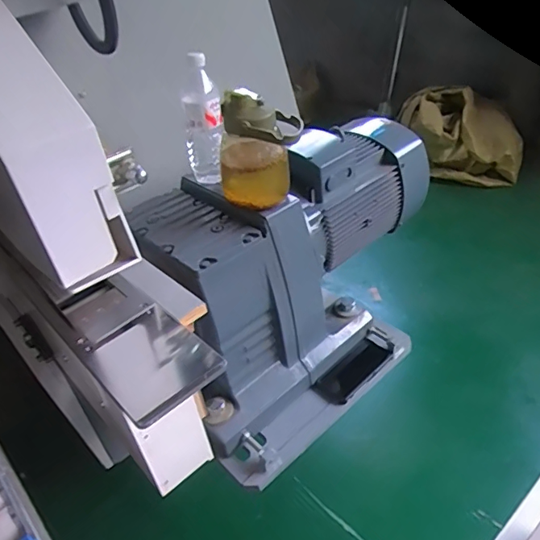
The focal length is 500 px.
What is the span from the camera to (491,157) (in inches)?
105.48

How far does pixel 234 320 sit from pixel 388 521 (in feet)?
2.902

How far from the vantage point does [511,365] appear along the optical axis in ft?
5.465

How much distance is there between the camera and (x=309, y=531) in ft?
4.307

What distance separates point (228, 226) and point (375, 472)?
99.3 cm

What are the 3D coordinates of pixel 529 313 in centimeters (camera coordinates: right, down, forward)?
(96.0, 16.3, 183.6)

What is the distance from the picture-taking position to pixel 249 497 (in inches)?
53.42

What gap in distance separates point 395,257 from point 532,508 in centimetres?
145.5

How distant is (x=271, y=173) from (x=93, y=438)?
0.953 meters

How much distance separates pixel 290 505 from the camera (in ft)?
4.437

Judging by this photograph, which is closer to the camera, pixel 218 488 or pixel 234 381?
pixel 234 381

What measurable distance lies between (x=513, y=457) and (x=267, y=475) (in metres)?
0.897

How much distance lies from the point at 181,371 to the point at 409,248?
4.713 ft

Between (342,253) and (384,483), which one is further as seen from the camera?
(384,483)

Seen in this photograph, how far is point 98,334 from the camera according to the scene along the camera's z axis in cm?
74.5

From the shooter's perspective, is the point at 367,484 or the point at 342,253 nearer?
the point at 342,253

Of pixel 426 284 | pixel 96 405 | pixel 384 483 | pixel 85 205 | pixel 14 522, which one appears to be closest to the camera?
pixel 14 522

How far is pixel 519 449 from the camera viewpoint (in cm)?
143.4

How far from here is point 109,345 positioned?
0.764 m

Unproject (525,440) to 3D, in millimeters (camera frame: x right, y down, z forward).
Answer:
(748, 500, 1453)

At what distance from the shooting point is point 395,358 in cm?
105.5

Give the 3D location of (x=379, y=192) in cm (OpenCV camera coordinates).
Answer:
(23.1, -16.5, 105.0)

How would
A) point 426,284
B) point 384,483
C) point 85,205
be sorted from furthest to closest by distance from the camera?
point 426,284
point 384,483
point 85,205
